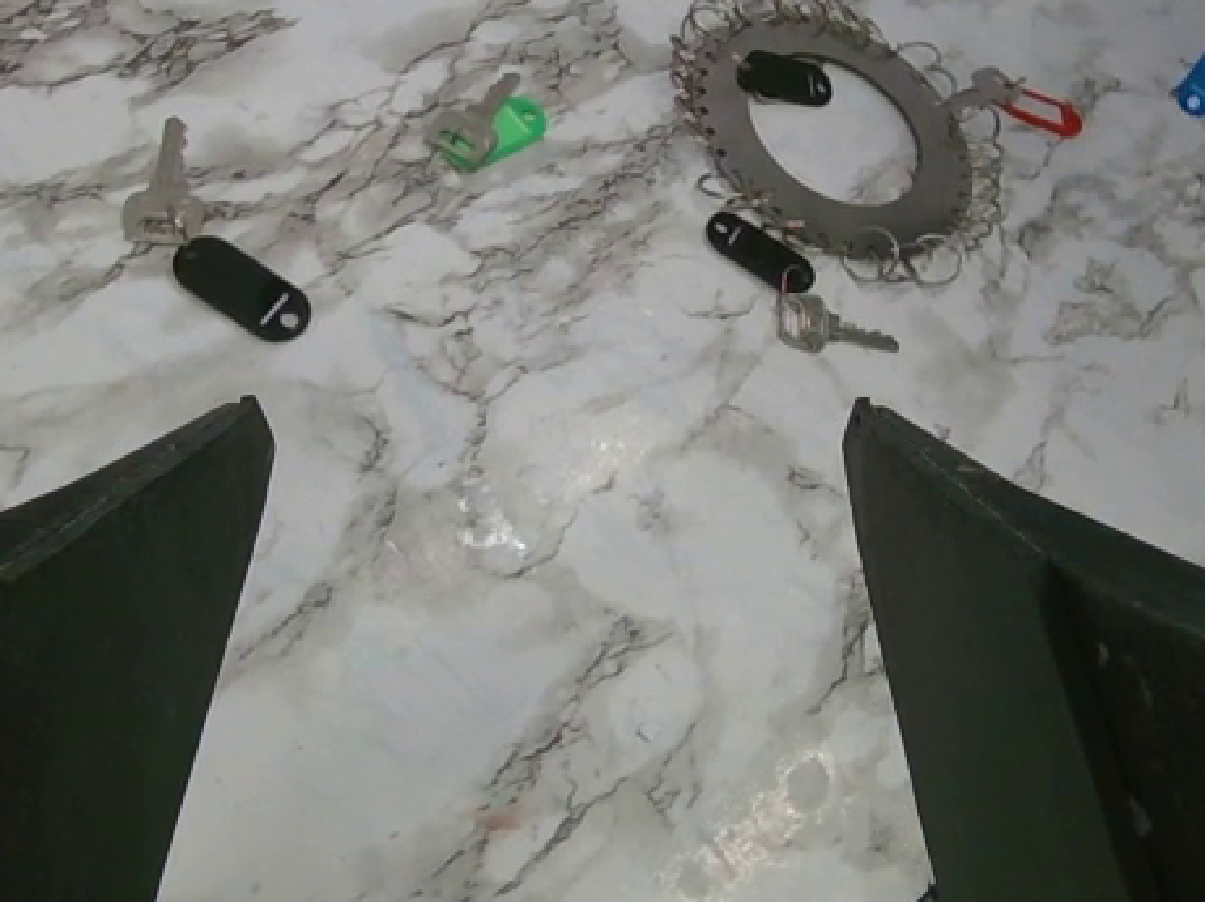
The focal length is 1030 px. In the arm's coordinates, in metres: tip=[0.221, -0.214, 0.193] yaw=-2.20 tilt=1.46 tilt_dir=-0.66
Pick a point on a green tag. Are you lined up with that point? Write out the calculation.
Green tag: at (524, 121)
Spot straight below the gripper: (392, 696)
Offset right in the image: about 0.027 m
Offset up in the image: about 0.220 m
Image right, in the arm's axes = (cos(yaw), sin(yaw)) = (cos(-2.20), sin(-2.20)) = (-0.589, -0.808)
Image up, in the arm's axes = (-sin(yaw), cos(yaw)) = (0.808, -0.589)
Move = offset right * image right + offset up * image up = 0.027 * (-0.589, -0.808) + 0.220 * (0.808, -0.589) = (0.162, -0.151) m
New position = tip + move = (0.221, -0.214) + (0.162, -0.151) = (0.383, -0.365) m
Distance to move = sqrt(0.162^2 + (-0.151)^2) = 0.221 m
Lined up (within 0.02 m)? 0.221 >= 0.02, so no
